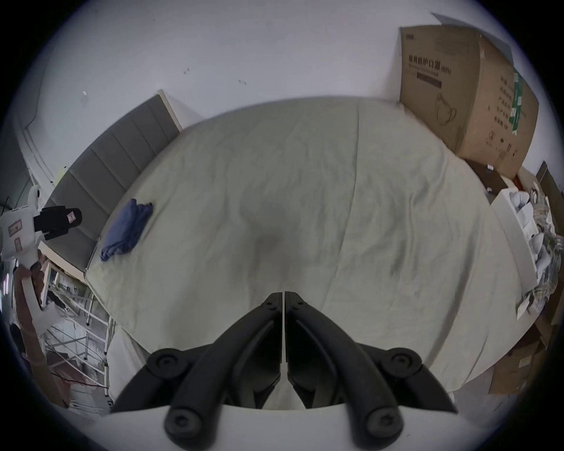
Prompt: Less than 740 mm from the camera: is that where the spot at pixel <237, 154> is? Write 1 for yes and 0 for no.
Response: 1

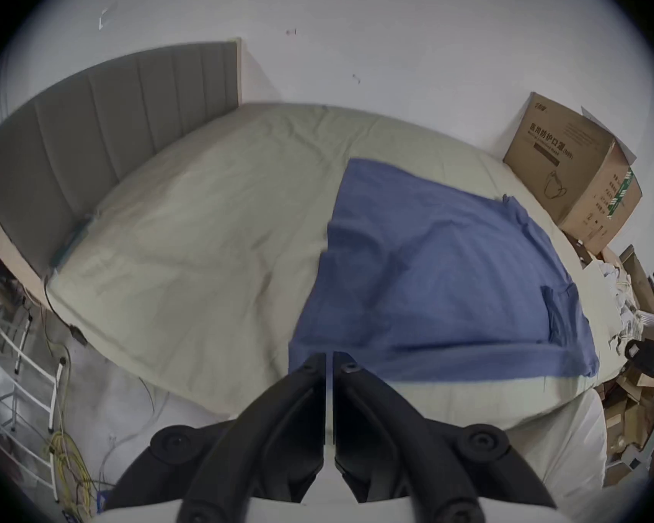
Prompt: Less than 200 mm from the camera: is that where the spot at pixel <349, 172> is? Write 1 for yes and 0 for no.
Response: 0

